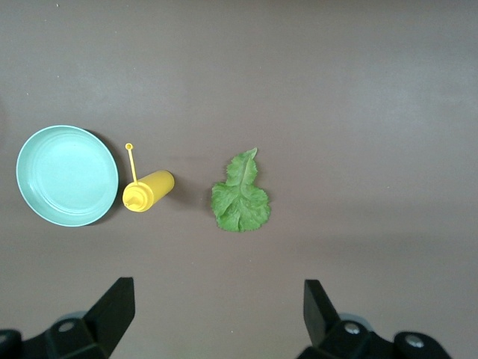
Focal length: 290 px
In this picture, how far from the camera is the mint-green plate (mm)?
It's about 573 millimetres away.
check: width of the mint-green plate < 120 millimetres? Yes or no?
no
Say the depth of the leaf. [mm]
575 millimetres or so.
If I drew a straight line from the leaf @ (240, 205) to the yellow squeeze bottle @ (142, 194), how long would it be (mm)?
The distance is about 208 millimetres.
